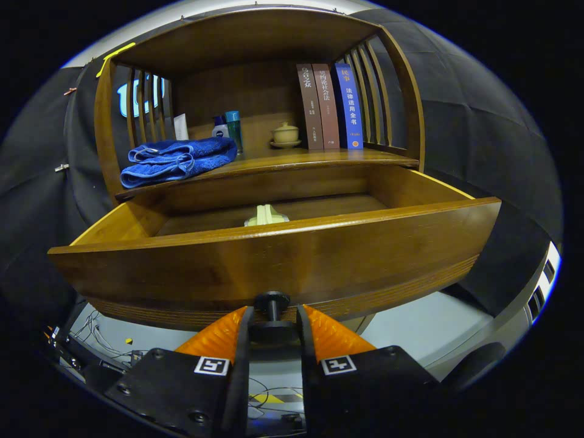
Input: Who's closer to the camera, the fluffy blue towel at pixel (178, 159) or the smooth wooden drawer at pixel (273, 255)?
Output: The smooth wooden drawer.
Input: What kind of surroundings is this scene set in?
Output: It looks like an indoor workspace with dark fabric hung around a piece of wooden furniture.
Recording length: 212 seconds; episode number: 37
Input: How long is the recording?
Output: 212 seconds
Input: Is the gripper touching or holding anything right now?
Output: Yes, its jaws are at the dark round knob on the front of the open drawer.
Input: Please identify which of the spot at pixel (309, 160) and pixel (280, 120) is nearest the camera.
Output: The spot at pixel (309, 160).
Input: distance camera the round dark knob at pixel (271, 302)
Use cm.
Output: About 12.6 centimeters.
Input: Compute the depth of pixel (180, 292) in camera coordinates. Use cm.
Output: About 12.3 centimeters.
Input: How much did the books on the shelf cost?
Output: Can't tell from the photo.
